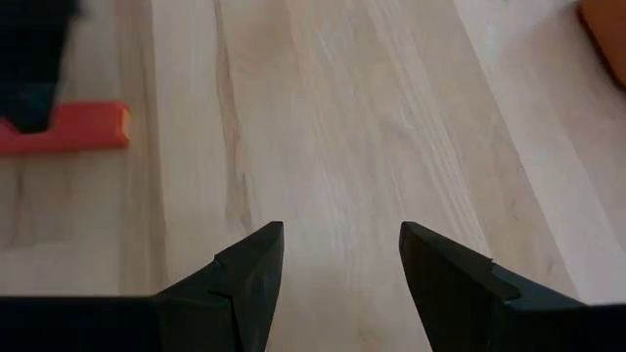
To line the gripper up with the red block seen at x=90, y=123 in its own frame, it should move 14 centimeters to the left and 2 centimeters up.
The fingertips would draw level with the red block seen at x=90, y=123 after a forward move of 8 centimeters.
